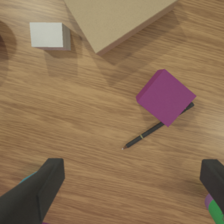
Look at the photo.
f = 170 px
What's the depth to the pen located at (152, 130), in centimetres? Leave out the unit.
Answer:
26.7
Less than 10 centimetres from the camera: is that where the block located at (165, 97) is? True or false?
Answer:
False.
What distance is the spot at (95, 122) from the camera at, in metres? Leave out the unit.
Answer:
0.281
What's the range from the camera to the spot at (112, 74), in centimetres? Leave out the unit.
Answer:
26.2
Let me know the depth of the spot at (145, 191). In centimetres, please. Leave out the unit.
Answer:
29.9
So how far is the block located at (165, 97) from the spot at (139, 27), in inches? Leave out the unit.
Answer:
3.8
